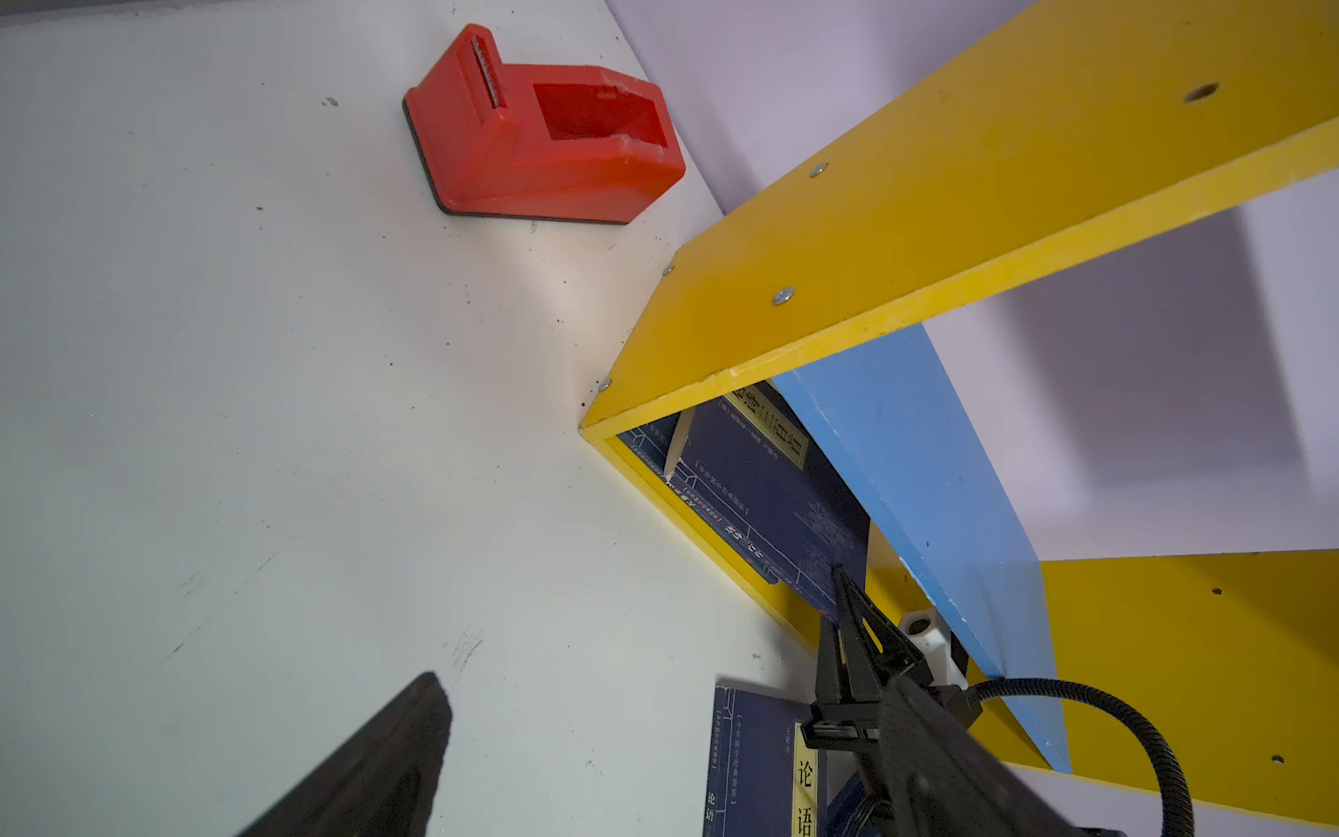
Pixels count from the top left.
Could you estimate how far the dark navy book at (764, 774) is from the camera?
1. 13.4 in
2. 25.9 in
1
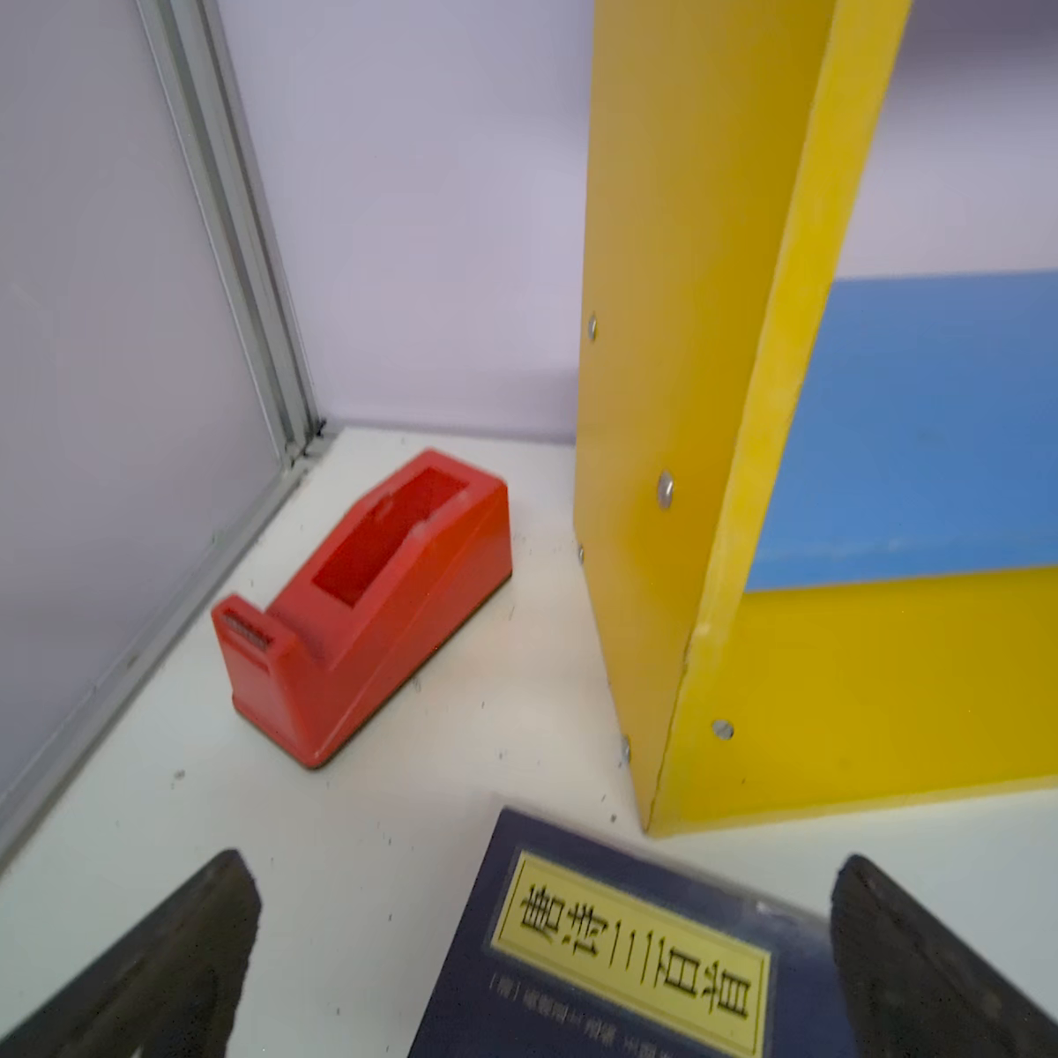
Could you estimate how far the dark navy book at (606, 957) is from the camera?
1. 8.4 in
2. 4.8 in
1
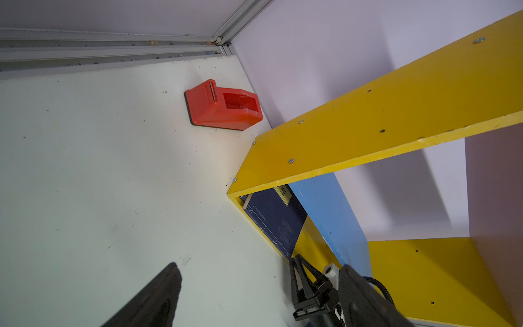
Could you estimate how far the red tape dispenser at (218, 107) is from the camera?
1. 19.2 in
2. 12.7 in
2
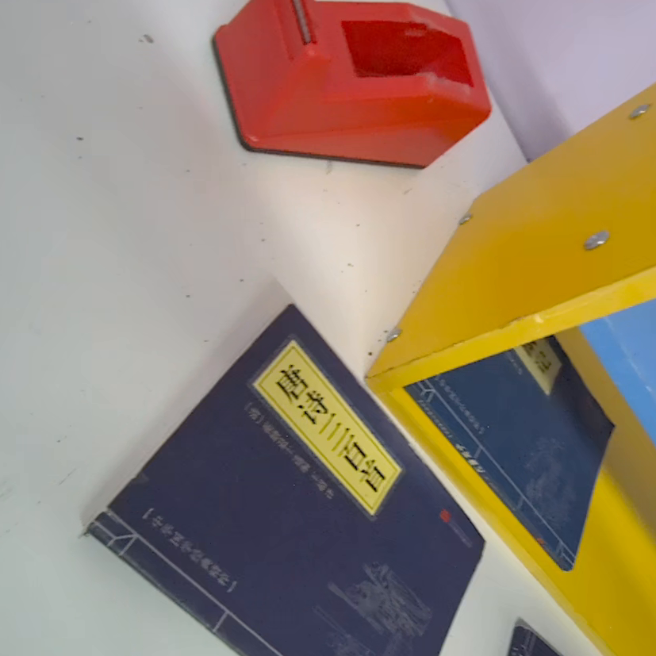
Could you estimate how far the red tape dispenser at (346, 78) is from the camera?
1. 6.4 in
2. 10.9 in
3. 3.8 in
2
